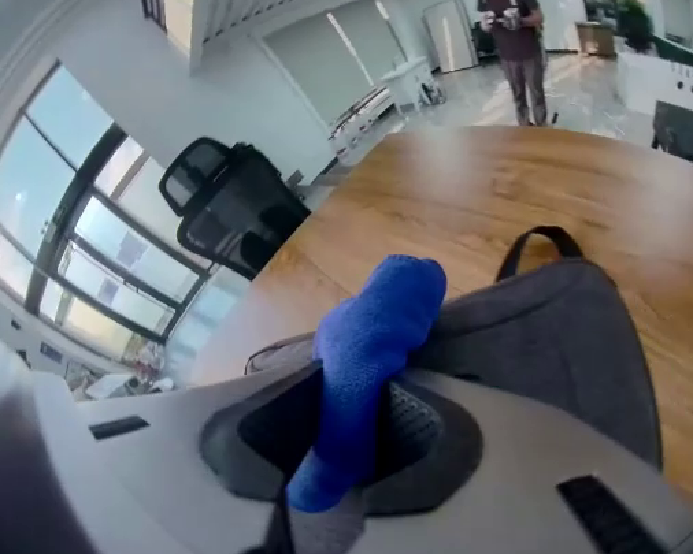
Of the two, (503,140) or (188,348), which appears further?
(188,348)

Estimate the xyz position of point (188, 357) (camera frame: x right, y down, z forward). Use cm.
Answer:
(-225.1, 120.1, 245.6)

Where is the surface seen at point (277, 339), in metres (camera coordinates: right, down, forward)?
(-0.141, 0.131, 0.407)

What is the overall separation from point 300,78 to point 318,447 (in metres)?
4.365

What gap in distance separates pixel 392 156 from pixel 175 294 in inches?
160.77

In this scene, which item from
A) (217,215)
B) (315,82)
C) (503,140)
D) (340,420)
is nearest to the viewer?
(340,420)

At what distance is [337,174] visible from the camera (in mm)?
3032

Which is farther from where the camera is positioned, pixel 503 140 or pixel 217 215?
pixel 217 215

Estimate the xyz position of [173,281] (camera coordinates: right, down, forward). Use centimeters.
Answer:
(-298.7, 12.0, 295.0)

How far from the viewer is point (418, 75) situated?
2.728 metres

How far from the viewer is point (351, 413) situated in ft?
0.284

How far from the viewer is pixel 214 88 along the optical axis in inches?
78.06

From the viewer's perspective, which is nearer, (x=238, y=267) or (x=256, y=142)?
(x=238, y=267)

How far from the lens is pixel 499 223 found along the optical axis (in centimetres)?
27.2

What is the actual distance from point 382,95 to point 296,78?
187.0 centimetres

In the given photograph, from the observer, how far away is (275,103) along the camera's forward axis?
2583 mm

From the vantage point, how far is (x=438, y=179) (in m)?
0.391

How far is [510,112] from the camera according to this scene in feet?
5.952

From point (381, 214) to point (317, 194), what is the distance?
266.4 cm

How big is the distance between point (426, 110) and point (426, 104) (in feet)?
1.040

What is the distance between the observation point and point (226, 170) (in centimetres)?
73.2

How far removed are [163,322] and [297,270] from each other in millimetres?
4132

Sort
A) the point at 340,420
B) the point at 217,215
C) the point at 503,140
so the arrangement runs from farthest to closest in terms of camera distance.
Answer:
the point at 217,215, the point at 503,140, the point at 340,420
